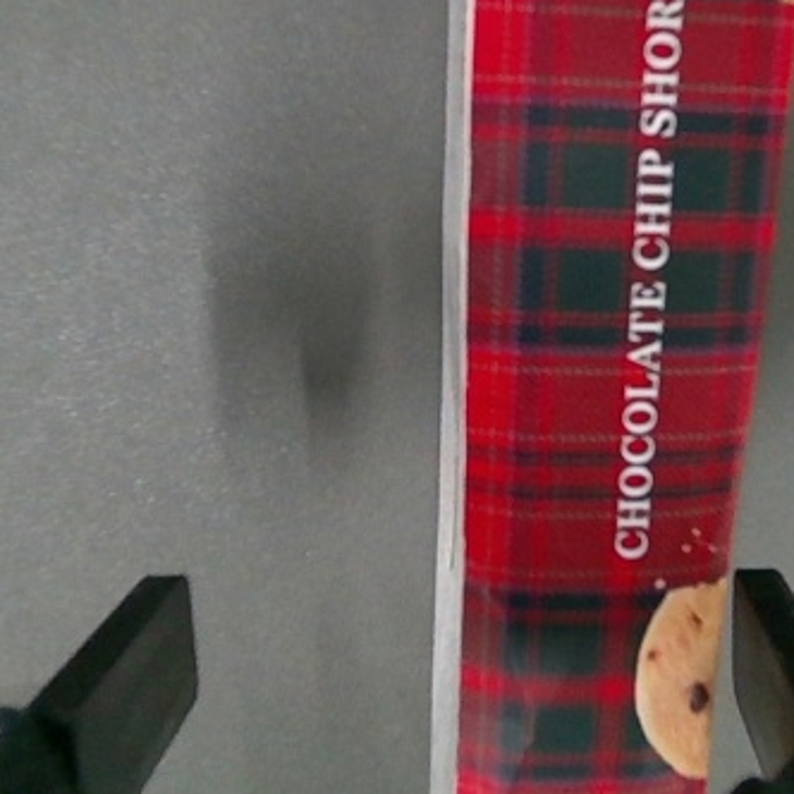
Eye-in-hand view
Prompt: Is the red box near (627,314) sitting left or right of the fingertips?
1. right
2. left
Response: 1. right

